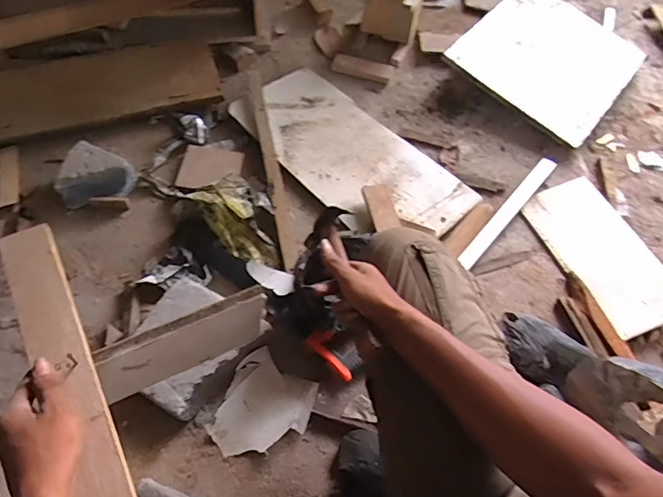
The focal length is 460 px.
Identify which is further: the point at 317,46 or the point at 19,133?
the point at 317,46

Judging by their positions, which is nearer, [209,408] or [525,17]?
[209,408]

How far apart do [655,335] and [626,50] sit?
83.0 centimetres

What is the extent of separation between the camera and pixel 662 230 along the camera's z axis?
1075 mm

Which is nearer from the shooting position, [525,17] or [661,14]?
[525,17]

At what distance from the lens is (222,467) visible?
718 millimetres

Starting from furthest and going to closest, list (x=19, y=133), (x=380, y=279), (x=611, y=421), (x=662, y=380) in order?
(x=19, y=133) → (x=611, y=421) → (x=662, y=380) → (x=380, y=279)

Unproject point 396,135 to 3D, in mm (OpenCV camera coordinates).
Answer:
(150, -264, 1086)

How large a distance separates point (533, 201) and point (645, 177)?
337 millimetres

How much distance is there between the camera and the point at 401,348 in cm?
52.1

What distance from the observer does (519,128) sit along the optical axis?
108.8 cm

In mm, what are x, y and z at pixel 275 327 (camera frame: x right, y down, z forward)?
(-97, 136, 793)

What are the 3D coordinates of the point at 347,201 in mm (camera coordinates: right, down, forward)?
(32, -98, 975)

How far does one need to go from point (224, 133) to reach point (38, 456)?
823mm

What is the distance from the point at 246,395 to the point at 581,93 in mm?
1043

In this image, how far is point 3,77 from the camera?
3.302ft

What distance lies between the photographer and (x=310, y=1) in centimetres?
126.5

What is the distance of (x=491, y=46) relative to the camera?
121.6 centimetres

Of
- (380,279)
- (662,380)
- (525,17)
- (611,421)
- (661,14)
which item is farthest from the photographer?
(661,14)

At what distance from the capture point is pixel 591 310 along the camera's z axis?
89.2 centimetres

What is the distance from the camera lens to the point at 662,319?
92.6 cm

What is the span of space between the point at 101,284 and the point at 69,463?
20.81 inches

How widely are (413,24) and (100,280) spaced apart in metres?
0.972
